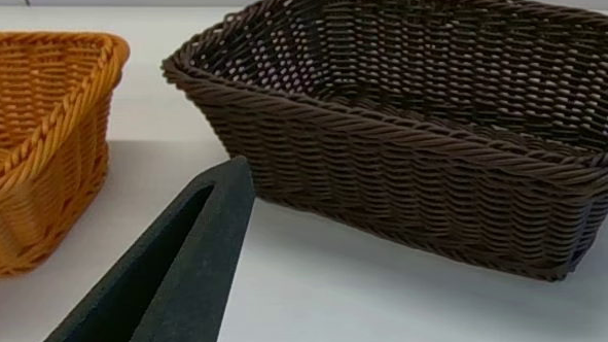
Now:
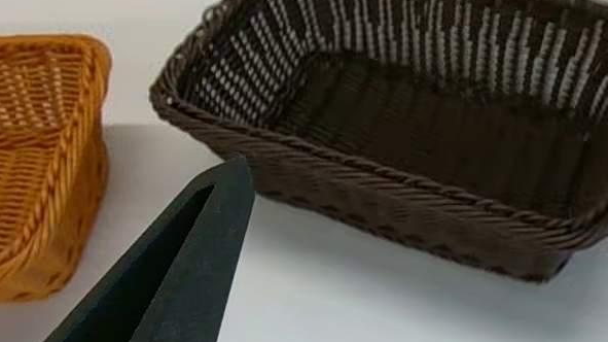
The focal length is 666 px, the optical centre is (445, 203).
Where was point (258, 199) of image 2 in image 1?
[258, 201]
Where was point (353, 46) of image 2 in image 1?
[368, 79]
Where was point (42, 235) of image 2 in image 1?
[24, 172]
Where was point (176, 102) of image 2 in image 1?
[185, 68]
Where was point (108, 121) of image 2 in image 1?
[116, 133]
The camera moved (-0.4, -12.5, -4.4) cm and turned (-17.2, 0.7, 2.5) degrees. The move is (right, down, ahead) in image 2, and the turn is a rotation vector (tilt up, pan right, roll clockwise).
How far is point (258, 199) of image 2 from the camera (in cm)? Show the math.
Same point in image 1: (258, 201)
Lens distortion: small
With the camera's turn undone = (258, 201) rotated by (17.2, -0.7, -2.5) degrees = (236, 3)
Shift in y = 3 − 199 = -196 px
Pixels from centre = 3 − 203 = -200 px
Depth = (focal length × move down − pixels from centre × move ahead) ÷ shift = (666 × (-12.5) − (-200) × (-4.4)) ÷ (-196) = (-8325 − 880) ÷ (-196) = -9205 ÷ (-196) = 47.0 cm
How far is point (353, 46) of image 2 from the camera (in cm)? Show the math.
Same point in image 1: (368, 79)
Lens distortion: small
With the camera's turn undone = (368, 79) rotated by (17.2, -0.7, -2.5) degrees = (340, -143)
Shift in y = -143 − 46 = -189 px
Pixels from centre = -143 − 203 = -346 px
Depth = (focal length × move down − pixels from centre × move ahead) ÷ shift = (666 × (-12.5) − (-346) × (-4.4)) ÷ (-189) = (-8325 − 1522.4) ÷ (-189) = -9847.4 ÷ (-189) = 52.1 cm
